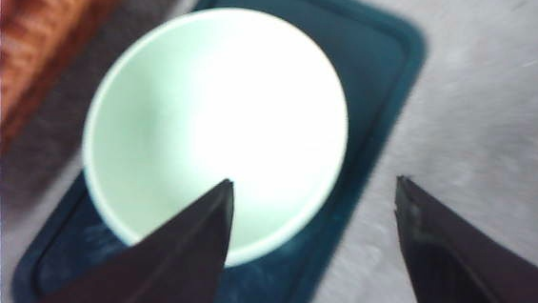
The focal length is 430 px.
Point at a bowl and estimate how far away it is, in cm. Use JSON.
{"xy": [225, 93], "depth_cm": 27.5}
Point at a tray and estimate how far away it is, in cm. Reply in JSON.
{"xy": [373, 49], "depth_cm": 29.5}
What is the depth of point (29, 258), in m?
0.255
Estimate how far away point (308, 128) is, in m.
0.254
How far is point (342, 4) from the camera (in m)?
0.304
